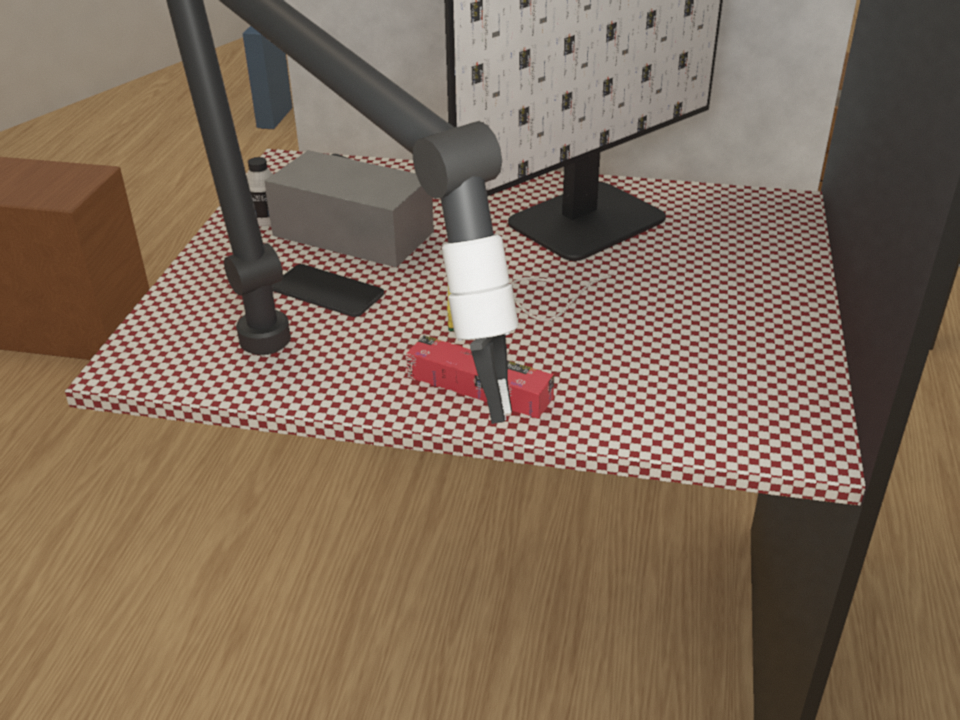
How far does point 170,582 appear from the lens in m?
2.152

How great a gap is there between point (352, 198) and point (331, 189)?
0.046 metres

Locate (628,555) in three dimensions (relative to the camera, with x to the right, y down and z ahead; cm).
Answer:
(31.7, 41.8, 219.7)

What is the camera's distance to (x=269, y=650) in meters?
2.010

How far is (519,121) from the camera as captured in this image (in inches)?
57.51

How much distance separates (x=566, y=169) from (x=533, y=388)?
0.495m

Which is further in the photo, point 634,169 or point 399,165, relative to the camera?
point 634,169

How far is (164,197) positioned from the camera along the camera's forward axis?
3.535 m

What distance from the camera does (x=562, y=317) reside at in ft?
4.756

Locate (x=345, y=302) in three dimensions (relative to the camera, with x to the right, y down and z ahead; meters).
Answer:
(-0.193, -0.082, 1.472)

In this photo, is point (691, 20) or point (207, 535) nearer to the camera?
point (691, 20)

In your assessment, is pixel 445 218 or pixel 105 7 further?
pixel 105 7

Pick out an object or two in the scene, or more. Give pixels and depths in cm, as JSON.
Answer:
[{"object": "box", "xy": [463, 378], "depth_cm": 129.5}]

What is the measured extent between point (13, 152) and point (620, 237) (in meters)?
3.026

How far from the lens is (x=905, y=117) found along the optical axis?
1.168 m

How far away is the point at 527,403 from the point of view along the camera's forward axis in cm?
126.5

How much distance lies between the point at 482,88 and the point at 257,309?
0.423 metres

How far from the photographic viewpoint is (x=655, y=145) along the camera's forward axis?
6.384ft
